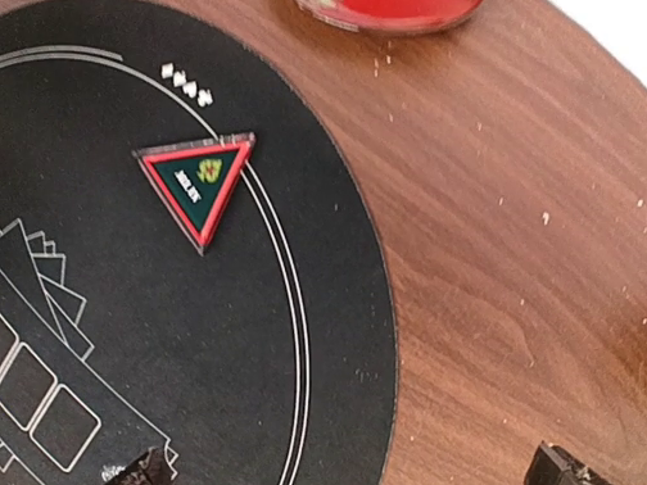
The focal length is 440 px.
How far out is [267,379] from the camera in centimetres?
21.7

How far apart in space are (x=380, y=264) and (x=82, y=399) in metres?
0.184

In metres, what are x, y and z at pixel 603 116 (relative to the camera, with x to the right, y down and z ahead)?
(0.197, -0.091, 0.255)

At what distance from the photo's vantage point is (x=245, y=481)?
208 mm

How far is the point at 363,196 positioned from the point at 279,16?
5.15 inches

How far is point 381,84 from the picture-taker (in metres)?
0.248

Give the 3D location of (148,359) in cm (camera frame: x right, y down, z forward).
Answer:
(-9.4, 6.2, 21.5)

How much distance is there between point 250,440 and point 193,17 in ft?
0.836

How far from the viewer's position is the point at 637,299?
23.7 centimetres

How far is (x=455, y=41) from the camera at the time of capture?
0.839 feet

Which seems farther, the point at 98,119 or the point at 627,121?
the point at 627,121

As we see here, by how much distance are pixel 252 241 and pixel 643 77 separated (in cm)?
32.4

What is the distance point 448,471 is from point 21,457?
0.257 m

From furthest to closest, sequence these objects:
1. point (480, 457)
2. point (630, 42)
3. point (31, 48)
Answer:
1. point (630, 42)
2. point (31, 48)
3. point (480, 457)

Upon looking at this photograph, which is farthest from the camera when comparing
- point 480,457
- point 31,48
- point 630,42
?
point 630,42

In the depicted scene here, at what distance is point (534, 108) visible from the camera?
252mm

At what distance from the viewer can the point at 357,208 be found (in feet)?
0.763

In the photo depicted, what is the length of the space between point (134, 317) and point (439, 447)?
18.1 centimetres

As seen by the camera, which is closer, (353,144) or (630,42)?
(353,144)

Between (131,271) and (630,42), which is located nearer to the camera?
(131,271)

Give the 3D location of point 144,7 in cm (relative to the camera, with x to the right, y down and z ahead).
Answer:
(-12.2, -15.7, 24.6)

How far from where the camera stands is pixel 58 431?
0.671 feet

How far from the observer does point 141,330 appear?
217 mm
